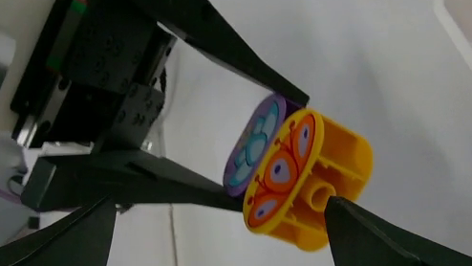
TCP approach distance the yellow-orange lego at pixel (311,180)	1.5 cm
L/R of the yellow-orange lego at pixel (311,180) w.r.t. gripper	right
